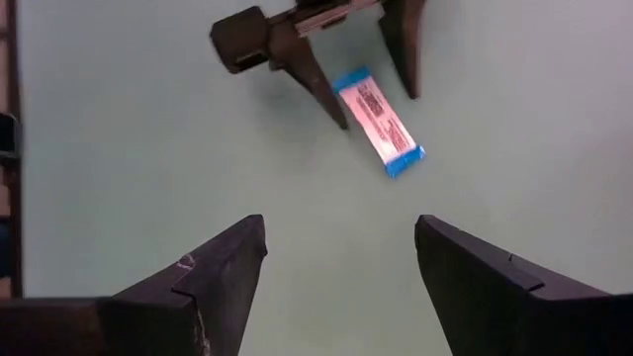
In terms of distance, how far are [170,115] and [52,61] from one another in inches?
6.02

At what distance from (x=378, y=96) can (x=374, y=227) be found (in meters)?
0.111

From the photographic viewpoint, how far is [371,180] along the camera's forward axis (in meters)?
0.264

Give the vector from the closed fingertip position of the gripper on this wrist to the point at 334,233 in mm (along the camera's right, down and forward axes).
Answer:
(5, 25, 150)

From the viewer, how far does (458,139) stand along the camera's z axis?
0.859ft

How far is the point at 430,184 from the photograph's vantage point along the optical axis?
0.845 feet

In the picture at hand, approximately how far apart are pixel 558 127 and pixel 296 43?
217 mm

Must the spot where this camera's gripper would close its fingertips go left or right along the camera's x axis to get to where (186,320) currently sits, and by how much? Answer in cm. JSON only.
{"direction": "left", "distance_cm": 3.2}

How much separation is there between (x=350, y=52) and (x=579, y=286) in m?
0.262

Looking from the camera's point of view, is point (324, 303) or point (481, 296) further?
point (324, 303)

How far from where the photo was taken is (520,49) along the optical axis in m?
0.271

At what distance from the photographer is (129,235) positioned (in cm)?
28.2

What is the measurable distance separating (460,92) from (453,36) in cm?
5.4

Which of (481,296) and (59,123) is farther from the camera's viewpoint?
(59,123)

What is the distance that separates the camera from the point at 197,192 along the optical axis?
28.1cm

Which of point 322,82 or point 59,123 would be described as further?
point 59,123

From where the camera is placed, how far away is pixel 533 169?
25.0 cm

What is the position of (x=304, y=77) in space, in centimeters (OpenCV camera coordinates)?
(-0.8, -7.1, 22.5)

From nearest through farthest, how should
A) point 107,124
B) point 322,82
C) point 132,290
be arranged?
point 132,290 < point 322,82 < point 107,124

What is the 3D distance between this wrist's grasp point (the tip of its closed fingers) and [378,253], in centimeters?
15.3

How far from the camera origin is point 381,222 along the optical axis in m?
0.256

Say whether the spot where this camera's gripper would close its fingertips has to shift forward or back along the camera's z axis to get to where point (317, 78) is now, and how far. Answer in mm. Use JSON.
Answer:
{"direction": "forward", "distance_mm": 118}

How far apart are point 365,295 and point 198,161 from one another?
182 mm

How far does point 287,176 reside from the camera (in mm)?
273

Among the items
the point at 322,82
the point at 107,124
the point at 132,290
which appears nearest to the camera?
the point at 132,290

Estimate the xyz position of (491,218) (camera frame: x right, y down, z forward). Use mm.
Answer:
(135, 30, 247)

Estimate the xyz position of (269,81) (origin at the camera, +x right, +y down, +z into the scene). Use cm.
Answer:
(-4.2, -8.9, 29.3)
